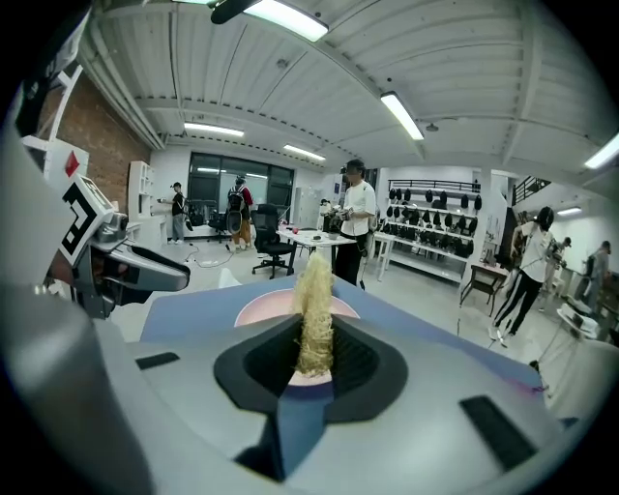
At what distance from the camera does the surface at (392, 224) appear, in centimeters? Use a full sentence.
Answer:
The camera sees the surface at (392, 224) at a depth of 308.5 cm.
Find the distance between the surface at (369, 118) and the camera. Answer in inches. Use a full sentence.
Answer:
The distance from the camera to the surface at (369, 118) is 80.4 in.
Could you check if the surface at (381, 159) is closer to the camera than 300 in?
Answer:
yes
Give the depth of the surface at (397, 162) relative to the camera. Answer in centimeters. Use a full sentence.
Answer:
The distance from the camera to the surface at (397, 162) is 335.8 cm.
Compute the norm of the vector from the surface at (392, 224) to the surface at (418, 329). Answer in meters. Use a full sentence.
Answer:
From the surface at (392, 224) to the surface at (418, 329) it is 3.234 m.
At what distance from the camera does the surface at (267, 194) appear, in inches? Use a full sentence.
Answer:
Measured from the camera, the surface at (267, 194) is 187.3 in away.
